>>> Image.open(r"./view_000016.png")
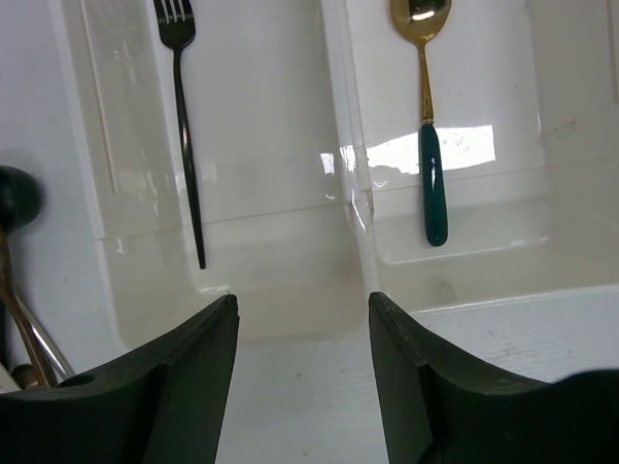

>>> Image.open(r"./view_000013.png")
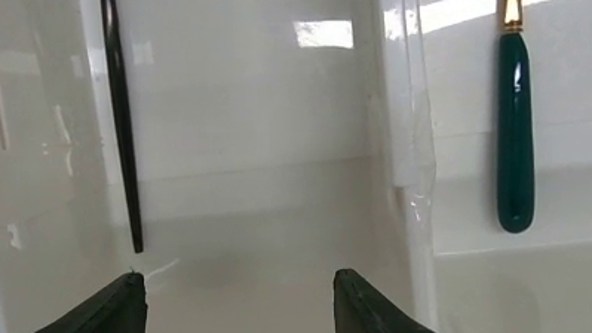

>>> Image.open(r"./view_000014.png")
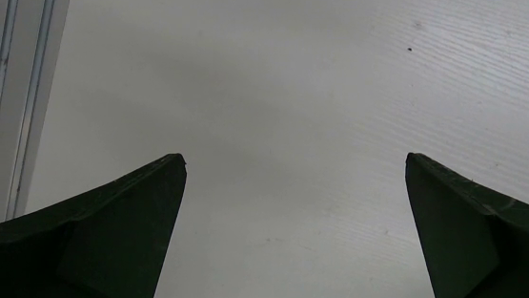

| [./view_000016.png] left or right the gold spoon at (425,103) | Right. |
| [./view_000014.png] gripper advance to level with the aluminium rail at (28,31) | 161 millimetres. |
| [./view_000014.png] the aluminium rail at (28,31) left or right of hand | Left. |
